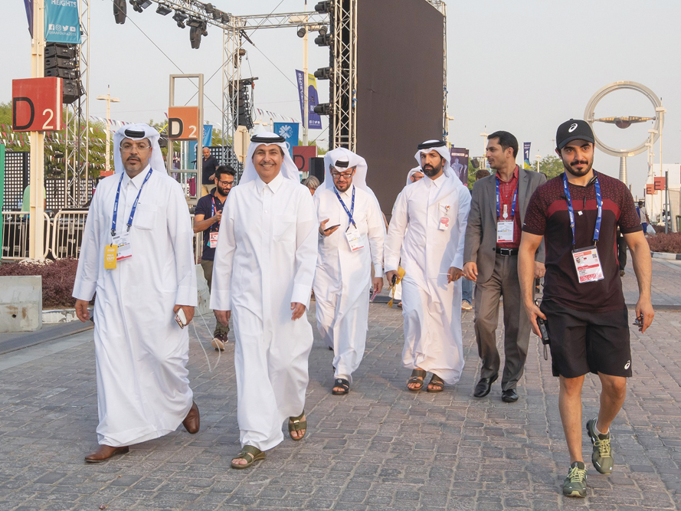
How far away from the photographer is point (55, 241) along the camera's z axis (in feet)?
51.0

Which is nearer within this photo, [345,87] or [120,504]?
[120,504]

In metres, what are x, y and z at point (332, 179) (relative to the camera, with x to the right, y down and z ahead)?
(-0.08, -0.71, 8.22)

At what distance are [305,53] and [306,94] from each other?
6.32 feet

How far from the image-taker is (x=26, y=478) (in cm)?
482

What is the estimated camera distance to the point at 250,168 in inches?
226

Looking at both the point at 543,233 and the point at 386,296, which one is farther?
the point at 386,296

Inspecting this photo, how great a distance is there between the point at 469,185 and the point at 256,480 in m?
73.9

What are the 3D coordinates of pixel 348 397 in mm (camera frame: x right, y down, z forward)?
(62, 1155, 7111)

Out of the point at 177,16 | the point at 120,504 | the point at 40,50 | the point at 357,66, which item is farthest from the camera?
the point at 177,16

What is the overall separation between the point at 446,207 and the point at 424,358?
1328 mm

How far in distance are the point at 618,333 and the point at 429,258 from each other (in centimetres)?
305

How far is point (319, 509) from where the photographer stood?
4.32 m

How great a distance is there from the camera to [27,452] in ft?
17.6

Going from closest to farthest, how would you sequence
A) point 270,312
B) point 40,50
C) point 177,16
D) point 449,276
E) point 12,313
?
point 270,312, point 449,276, point 12,313, point 40,50, point 177,16

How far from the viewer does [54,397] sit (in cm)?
693

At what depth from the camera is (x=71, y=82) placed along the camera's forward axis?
22.8m

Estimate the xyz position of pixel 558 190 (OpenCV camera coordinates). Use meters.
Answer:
(1.17, -0.35, 4.68)

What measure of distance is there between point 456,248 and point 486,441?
91.0 inches

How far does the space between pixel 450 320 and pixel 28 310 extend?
5.44m

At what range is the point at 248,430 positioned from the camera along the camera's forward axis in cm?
515

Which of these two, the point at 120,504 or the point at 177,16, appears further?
the point at 177,16

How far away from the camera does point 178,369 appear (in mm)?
5547
